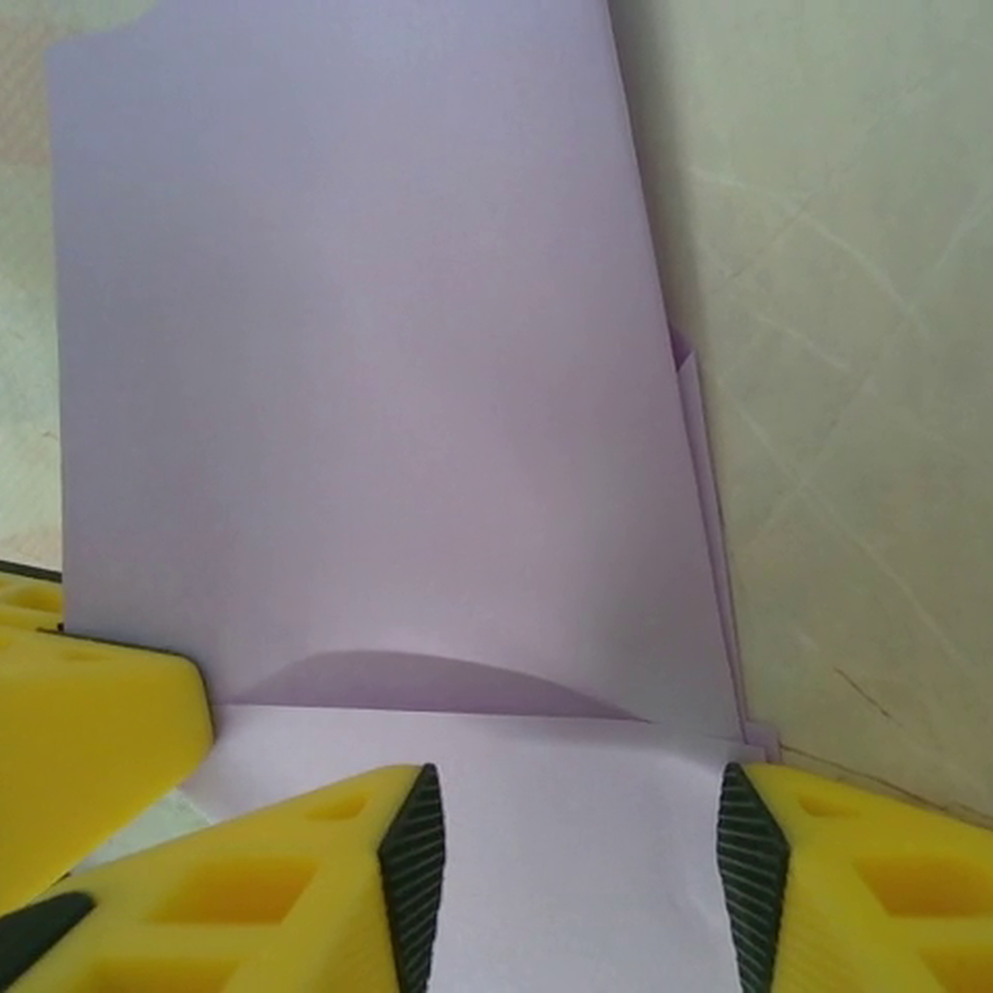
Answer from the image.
Prompt: With respect to the gripper, is the paper at (x=375, y=429) located on the left or on the right? Tell me briefly.
Response: That's left.

Prompt: how far till the fingertips are even with the paper at (x=375, y=429)
Roughly is fine. Tell me briefly.
Response: I'd say 0.03m.

Prompt: State the up/down offset of the paper at (x=375, y=429) from the gripper's pointing line in the end effector's frame. Roughly is fine. Tell me briefly.
Response: Move 0.03m up.

